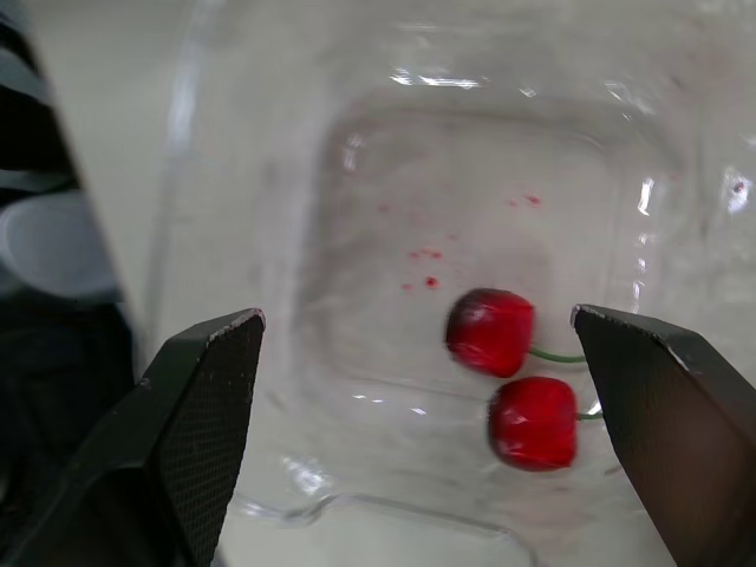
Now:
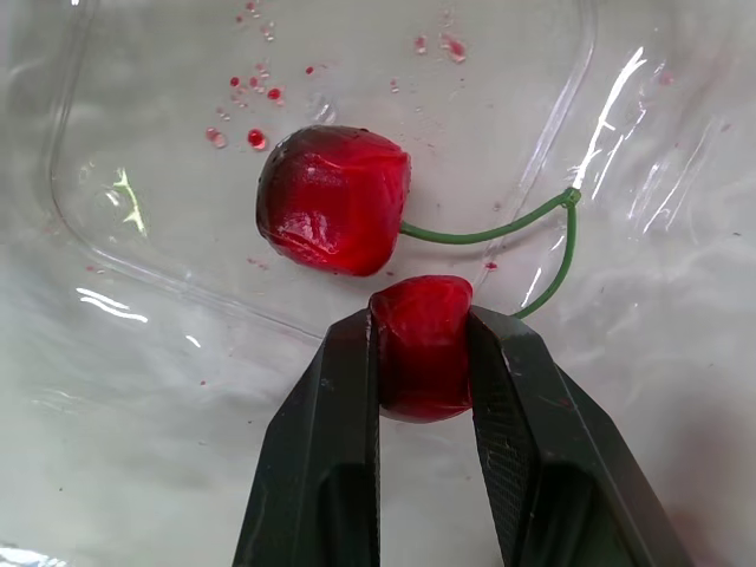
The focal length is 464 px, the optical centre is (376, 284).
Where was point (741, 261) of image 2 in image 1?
out of view
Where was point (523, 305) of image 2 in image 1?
hidden
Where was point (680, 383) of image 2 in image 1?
out of view
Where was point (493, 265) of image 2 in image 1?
hidden
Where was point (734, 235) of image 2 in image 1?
out of view
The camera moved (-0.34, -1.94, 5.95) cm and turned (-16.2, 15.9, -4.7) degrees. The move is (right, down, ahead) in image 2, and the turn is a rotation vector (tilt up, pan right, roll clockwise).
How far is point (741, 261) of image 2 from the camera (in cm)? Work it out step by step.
Match in image 1: out of view, so can't triangulate
Estimated depth ≈ 13.0 cm
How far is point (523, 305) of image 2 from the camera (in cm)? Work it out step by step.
Match in image 1: hidden, so can't triangulate
Estimated depth ≈ 13.0 cm
